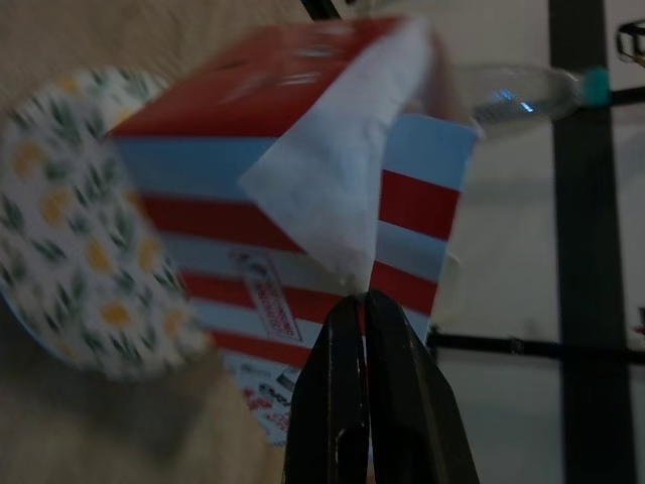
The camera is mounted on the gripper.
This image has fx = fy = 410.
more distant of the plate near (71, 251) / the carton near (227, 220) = plate
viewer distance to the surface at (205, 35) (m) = 0.360
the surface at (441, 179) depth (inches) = 4.8
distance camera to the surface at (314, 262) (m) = 0.113
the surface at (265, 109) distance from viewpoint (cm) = 11.0
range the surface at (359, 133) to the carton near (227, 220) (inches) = 1.8
